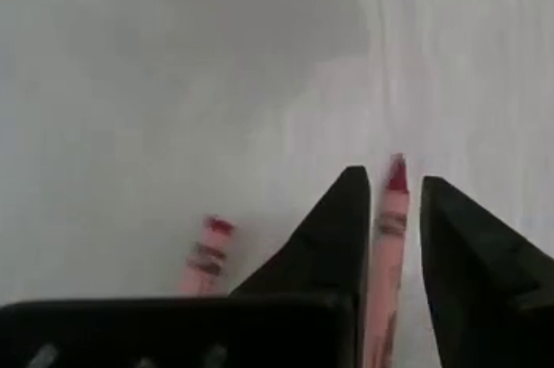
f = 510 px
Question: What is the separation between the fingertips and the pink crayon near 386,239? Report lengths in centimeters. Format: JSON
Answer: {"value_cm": 10.4}

